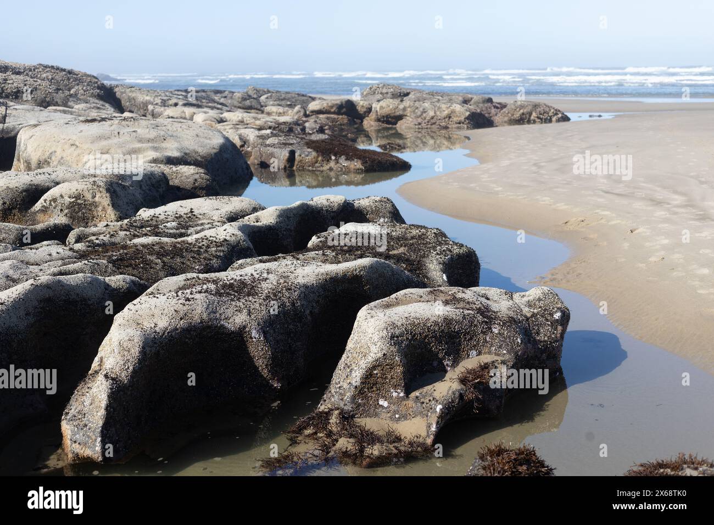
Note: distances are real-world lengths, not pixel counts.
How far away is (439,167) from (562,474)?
1720cm

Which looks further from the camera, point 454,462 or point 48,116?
point 48,116

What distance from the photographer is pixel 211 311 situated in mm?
7297

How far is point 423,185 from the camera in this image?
760 inches

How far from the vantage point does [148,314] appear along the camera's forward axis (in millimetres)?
7129

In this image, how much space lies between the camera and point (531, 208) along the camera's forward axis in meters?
15.9

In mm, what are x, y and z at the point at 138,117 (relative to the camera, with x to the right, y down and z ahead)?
(-6996, -4626, 22500)

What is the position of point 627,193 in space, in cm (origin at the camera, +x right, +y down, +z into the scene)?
(622, -160, 1619)

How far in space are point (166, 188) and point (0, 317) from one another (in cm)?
913

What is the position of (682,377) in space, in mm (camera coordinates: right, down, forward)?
(3709, 1312, 8023)

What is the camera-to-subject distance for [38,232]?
11055 millimetres

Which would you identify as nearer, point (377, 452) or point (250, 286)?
point (377, 452)

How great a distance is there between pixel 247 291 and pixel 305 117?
109ft

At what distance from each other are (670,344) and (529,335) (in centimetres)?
233

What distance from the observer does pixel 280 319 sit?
7.58 m

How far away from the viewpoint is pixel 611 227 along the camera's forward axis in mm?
13836

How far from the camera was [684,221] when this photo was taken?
43.9 feet

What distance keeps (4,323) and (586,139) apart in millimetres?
23188

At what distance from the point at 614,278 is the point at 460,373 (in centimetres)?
510

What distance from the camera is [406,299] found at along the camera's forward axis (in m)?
7.83
